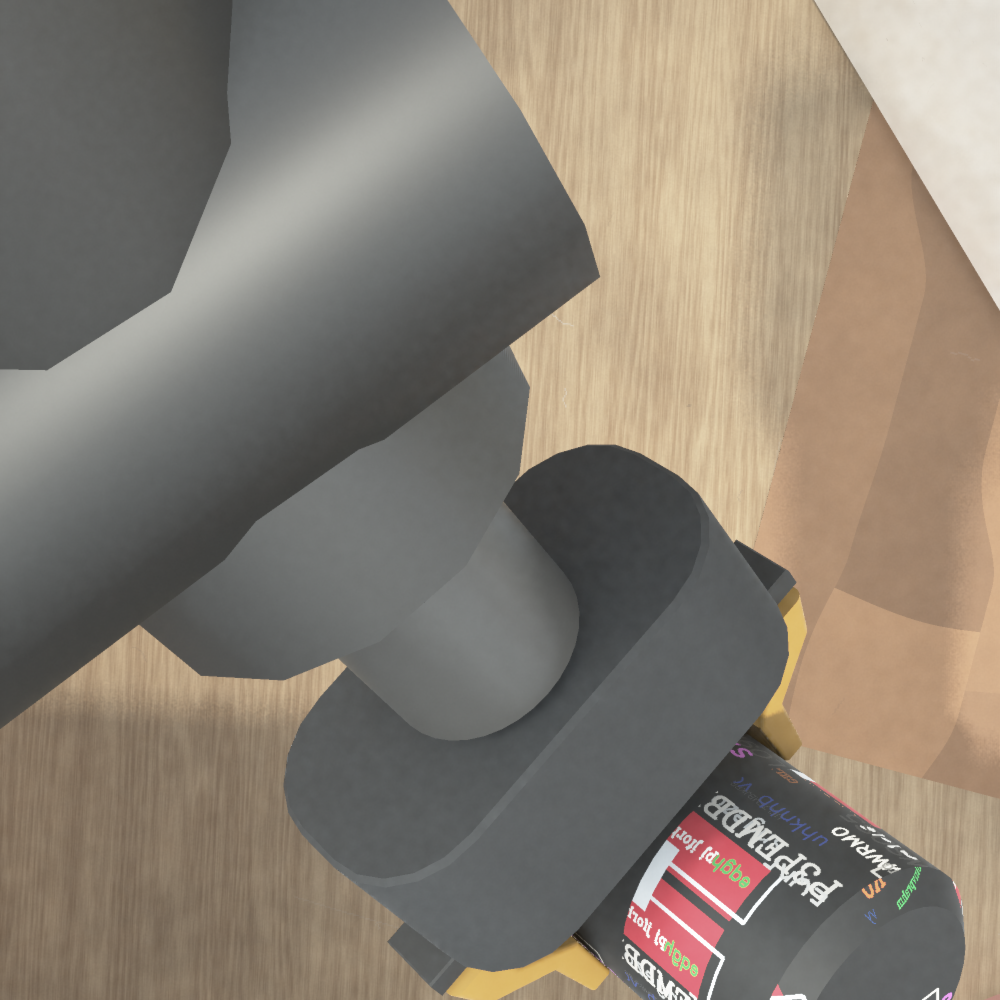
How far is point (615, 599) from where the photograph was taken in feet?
1.20

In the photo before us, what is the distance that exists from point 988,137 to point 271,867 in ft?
1.19

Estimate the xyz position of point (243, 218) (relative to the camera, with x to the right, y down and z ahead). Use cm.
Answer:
(-3.3, -3.6, 23.4)

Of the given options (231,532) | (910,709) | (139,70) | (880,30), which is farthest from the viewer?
(910,709)

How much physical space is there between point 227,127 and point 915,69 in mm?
434

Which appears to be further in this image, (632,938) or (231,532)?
(632,938)

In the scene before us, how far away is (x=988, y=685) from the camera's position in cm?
68.0

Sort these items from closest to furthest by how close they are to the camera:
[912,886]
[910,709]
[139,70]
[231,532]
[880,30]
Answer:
[139,70] < [231,532] < [912,886] < [880,30] < [910,709]

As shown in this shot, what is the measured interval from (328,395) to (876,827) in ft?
0.68

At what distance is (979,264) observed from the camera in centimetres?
66.8

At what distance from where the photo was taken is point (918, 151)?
66.1cm

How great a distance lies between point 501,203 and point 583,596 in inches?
5.41

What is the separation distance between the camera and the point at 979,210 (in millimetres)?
635

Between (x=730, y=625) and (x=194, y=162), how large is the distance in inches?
7.15

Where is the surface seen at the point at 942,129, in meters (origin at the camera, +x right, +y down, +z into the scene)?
(0.151, -0.126, 0.624)

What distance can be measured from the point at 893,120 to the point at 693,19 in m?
0.08

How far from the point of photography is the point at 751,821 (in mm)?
401

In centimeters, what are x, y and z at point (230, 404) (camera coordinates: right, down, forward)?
(-3.6, -1.3, 24.7)

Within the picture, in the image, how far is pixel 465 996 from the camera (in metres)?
0.40

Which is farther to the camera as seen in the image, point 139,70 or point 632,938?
point 632,938

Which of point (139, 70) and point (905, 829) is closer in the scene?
point (139, 70)

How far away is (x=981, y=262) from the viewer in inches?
26.17

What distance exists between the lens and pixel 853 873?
15.17 inches
